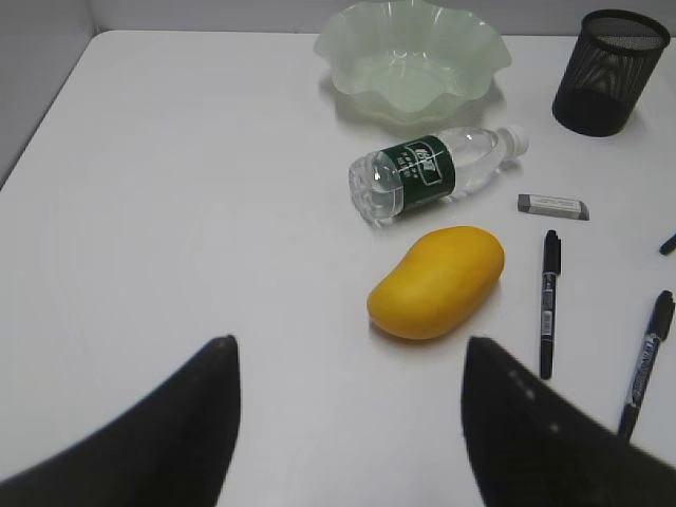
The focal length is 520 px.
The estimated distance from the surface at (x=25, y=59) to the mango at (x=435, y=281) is 45.6 cm.
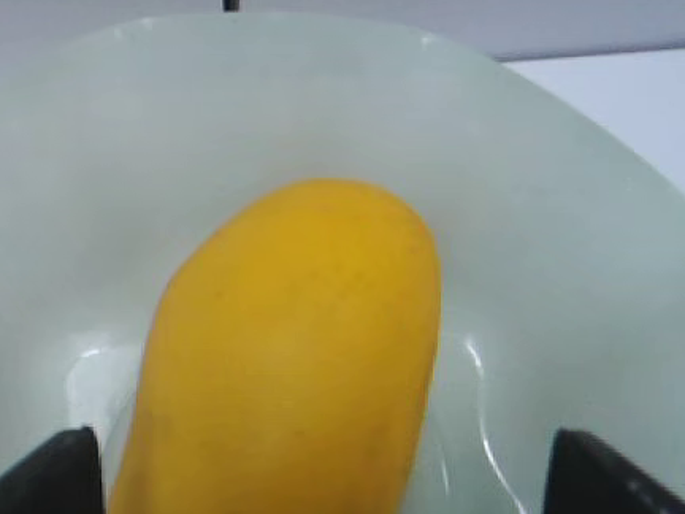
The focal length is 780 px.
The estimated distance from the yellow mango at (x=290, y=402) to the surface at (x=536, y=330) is 6.9 cm.
